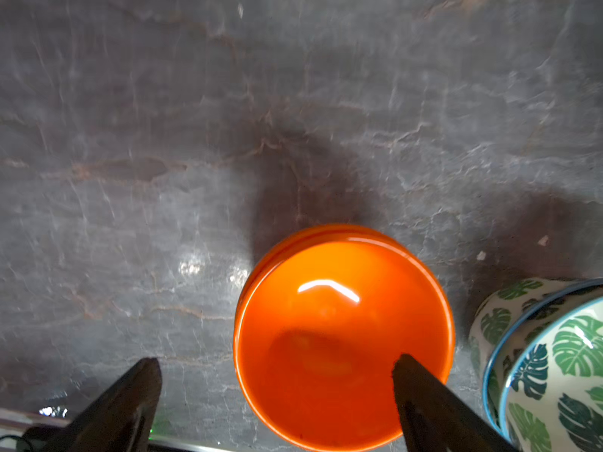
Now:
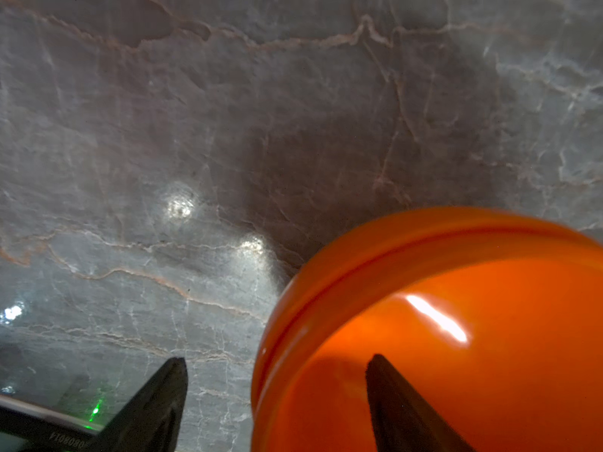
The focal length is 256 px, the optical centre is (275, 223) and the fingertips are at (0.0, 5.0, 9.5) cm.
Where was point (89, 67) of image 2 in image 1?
[127, 196]
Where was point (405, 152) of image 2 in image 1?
[307, 197]
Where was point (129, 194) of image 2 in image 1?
[156, 259]
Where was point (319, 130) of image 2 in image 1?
[256, 198]
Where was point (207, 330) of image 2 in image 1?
[218, 337]
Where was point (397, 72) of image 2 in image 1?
[288, 159]
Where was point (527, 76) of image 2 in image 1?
[359, 143]
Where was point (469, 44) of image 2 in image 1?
[321, 137]
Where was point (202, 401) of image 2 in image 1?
[226, 396]
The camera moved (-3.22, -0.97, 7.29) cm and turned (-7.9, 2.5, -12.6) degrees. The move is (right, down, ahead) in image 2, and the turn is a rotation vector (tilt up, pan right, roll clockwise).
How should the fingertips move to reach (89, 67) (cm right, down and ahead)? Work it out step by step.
In image 1: (127, 196)
Lens distortion: small, but non-square pixels can throw off triangulation
Depth ≈ 9.4 cm
Right of the camera ≈ -6.8 cm
Down from the camera ≈ -5.4 cm
Offset = (right, down, depth) − fingertips = (-6.8, -5.4, 9.4) − (0.0, 5.0, 9.5) = (-6.8, -10.4, -0.1) cm
Between the fingers? no
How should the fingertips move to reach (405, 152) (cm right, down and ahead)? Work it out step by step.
In image 1: (307, 197)
Lens distortion: small
Without the rotation = (307, 197) rotated by (7.9, -2.5, 12.6) degrees = (305, 168)
Parallax in x = 305 − 405 = -100 px
Pixels from centre = 305 − 275 = 30 px
Depth = (focal length × move right − pixels from centre × move ahead) ÷ parallax = (256 × (-3.22) − 30 × 7.29) ÷ (-100) = (-824.32 − 218.7) ÷ (-100) = -1043.02 ÷ (-100) = 10.4 cm
Right of the camera ≈ 5.3 cm
Down from the camera ≈ -2.7 cm
Offset = (right, down, depth) − fingertips = (5.3, -2.7, 10.4) − (0.0, 5.0, 9.5) = (5.3, -7.7, 0.9) cm
Between the fingers? no
